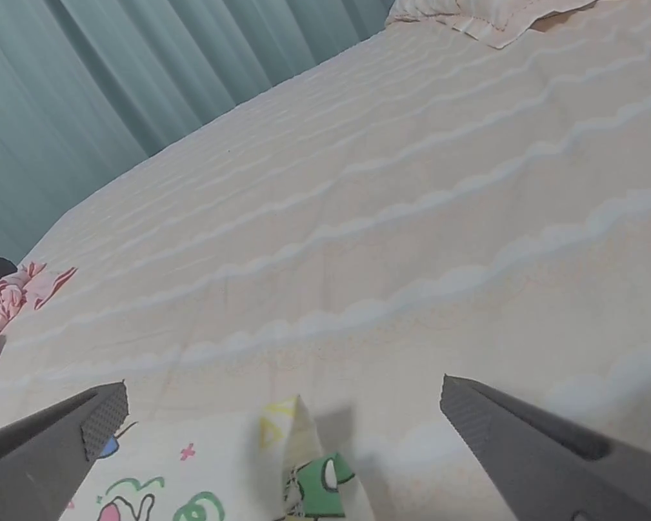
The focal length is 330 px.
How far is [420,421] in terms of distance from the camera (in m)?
0.131

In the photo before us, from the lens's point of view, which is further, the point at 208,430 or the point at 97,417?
the point at 208,430

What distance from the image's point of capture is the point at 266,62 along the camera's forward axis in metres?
1.193

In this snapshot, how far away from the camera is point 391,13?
0.870 m

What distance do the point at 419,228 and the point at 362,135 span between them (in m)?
0.179

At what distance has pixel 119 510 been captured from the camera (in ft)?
0.352

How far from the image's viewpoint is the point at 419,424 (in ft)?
0.427

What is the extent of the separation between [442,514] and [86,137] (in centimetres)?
179.6

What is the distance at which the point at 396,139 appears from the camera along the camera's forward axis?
12.19 inches

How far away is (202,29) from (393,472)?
4.793 ft

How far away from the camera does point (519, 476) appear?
61 millimetres

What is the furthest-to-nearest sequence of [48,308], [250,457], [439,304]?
[48,308]
[439,304]
[250,457]

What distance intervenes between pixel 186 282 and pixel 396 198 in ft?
0.643

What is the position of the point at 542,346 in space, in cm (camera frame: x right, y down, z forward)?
(9.1, 3.7, 12.8)

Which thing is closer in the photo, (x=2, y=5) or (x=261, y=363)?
(x=261, y=363)

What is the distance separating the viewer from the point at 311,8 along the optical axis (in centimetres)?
108.3

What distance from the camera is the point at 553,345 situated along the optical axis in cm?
12.6

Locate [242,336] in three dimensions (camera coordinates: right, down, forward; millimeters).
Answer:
(-52, 50, 210)

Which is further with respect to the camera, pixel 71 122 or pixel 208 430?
pixel 71 122

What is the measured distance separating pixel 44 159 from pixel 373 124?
1827 millimetres

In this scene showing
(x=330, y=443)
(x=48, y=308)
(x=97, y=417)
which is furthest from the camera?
(x=48, y=308)

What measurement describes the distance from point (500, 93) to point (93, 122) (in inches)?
64.67

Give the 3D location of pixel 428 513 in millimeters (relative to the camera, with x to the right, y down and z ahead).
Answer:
(39, 90, 104)
